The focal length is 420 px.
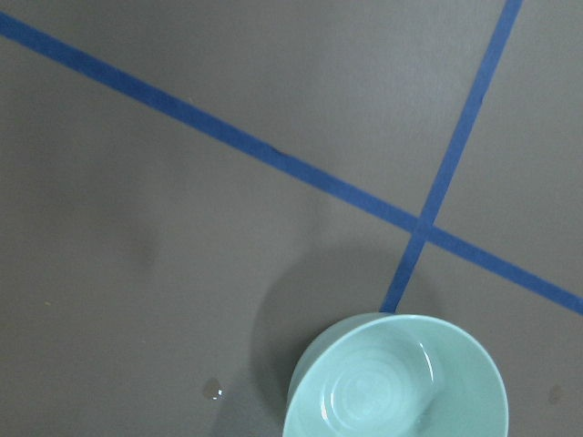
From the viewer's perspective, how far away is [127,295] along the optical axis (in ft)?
0.734

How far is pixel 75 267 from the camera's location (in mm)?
218

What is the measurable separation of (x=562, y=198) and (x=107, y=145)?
0.887ft

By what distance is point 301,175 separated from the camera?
0.235 metres

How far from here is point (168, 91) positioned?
22.0cm

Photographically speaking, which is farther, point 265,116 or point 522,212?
point 522,212

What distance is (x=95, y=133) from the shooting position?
21.5 centimetres

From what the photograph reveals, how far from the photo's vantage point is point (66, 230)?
216 millimetres

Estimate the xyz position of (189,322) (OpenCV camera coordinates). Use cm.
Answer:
(-5.6, 5.6, 23.0)

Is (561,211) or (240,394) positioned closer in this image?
(240,394)

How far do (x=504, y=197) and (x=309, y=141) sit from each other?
0.413 ft

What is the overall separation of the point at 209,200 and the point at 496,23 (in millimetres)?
197

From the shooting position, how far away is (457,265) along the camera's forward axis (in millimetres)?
256

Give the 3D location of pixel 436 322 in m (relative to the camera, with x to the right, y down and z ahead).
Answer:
(0.070, 0.050, 0.205)

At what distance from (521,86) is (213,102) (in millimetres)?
184

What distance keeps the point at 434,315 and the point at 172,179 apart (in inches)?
6.78

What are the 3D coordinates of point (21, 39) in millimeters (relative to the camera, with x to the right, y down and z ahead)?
(-132, -88, 205)

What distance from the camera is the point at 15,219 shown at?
0.694ft

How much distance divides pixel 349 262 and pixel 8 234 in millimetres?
179

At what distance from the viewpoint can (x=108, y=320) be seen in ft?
0.731

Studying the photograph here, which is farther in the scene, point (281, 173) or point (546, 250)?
point (546, 250)
